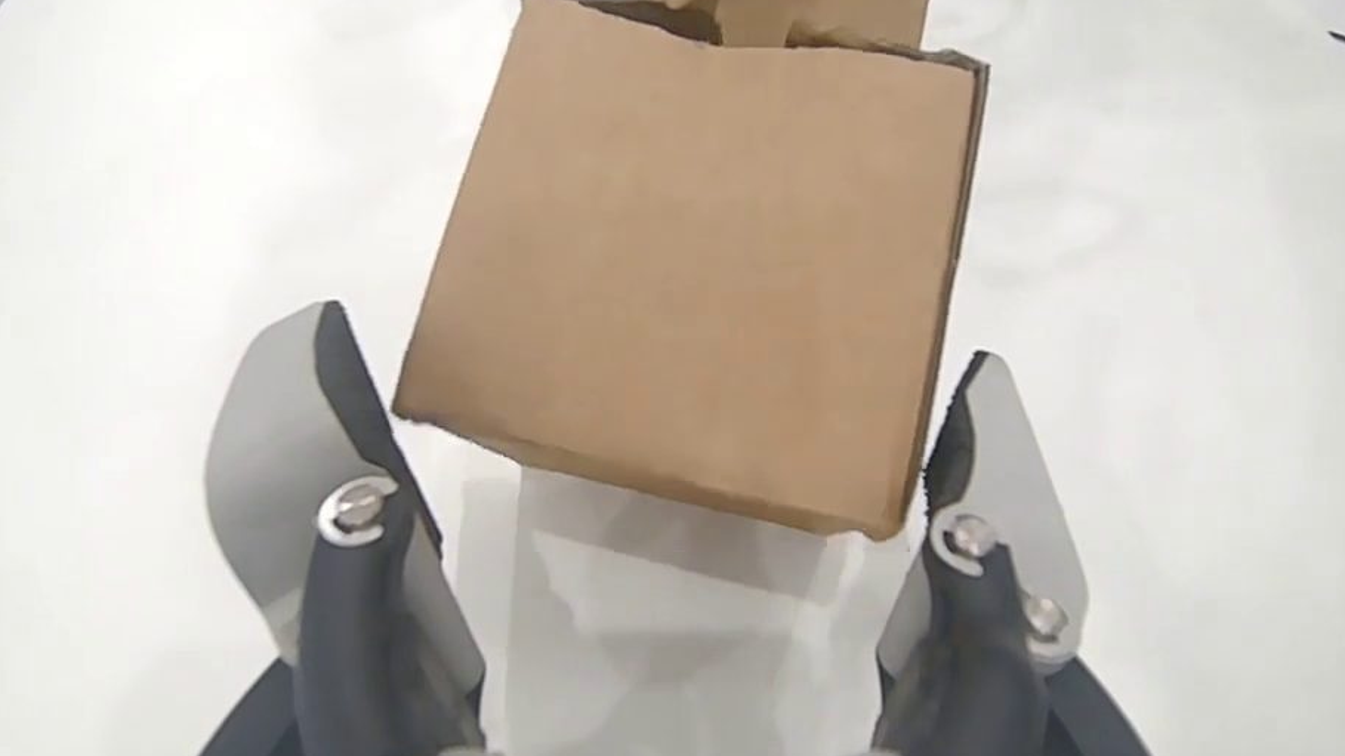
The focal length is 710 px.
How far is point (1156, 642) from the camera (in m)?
0.16
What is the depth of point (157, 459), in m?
0.18
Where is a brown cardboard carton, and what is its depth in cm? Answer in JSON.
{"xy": [697, 259], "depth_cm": 11.6}
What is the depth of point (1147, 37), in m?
0.29
